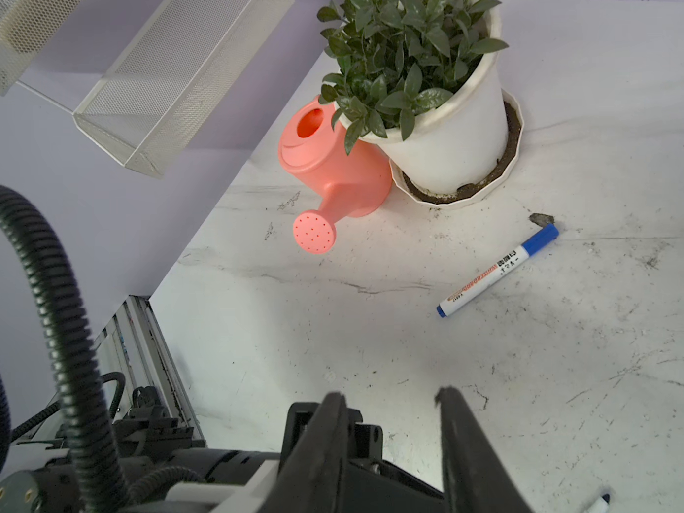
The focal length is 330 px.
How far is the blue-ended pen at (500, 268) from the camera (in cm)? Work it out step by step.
Real size ≈ 13.5 cm
Edge pixels: (439, 313), (556, 228)
Apparent size = sqrt((556 - 439)^2 + (313 - 228)^2) = 145 px
Distance = focal length * real size / apparent size = 330 * 13.5 / 145 = 30.7 cm
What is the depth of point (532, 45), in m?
0.420
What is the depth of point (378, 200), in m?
0.427
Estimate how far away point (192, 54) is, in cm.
50.7
